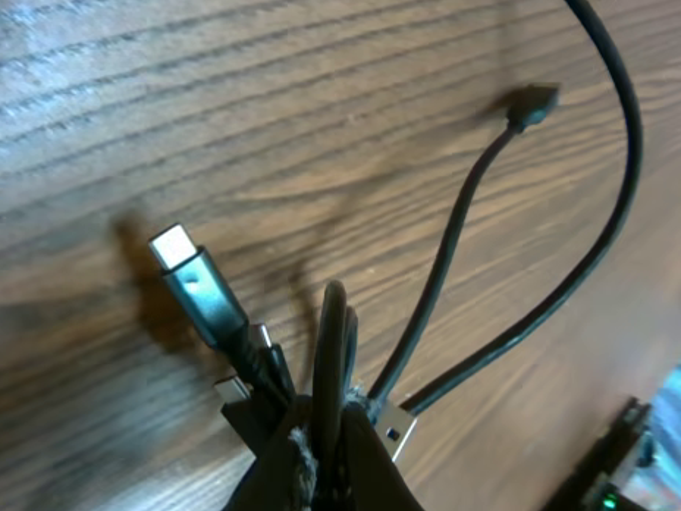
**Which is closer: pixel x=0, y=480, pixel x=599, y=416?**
Pixel x=0, y=480

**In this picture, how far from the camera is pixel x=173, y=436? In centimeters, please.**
14 cm

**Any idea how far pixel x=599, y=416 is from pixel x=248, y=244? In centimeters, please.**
46 cm

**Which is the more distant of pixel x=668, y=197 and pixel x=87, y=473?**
Pixel x=668, y=197

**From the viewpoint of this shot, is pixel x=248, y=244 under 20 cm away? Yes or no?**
Yes

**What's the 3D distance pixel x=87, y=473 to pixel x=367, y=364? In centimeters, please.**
10 cm

